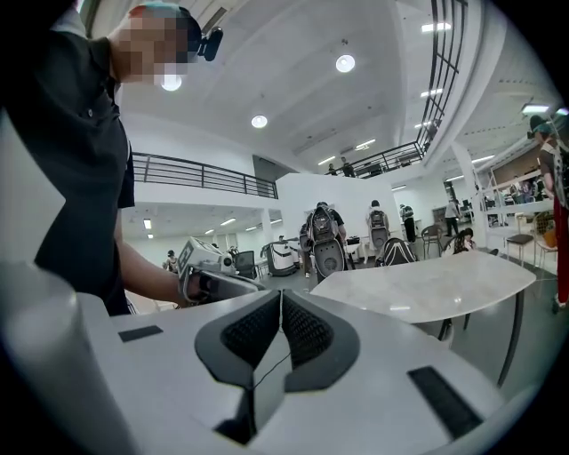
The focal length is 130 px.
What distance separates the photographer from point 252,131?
5237 millimetres

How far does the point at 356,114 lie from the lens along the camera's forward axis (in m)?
4.716

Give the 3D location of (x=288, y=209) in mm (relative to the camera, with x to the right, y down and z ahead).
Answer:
(148, -658, 5372)

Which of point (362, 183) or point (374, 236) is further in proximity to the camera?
point (362, 183)

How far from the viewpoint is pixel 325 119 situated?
5.099 m

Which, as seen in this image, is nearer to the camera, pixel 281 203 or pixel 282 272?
pixel 282 272

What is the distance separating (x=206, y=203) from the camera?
329.3 cm

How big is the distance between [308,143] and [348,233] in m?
5.514

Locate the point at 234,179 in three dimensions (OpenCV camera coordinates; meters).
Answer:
(-1.792, -1.619, 4.456)

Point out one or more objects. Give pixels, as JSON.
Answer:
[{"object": "table", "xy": [428, 284]}]

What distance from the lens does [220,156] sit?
13.750 ft

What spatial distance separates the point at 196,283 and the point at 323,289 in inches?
32.36

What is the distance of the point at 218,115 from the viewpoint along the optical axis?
387.2cm

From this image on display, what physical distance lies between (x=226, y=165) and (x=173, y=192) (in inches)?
86.24

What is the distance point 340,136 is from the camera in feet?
20.467

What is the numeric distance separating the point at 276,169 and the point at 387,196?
19.511 ft

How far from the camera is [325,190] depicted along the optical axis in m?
4.366

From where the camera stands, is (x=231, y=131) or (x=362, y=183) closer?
(x=362, y=183)
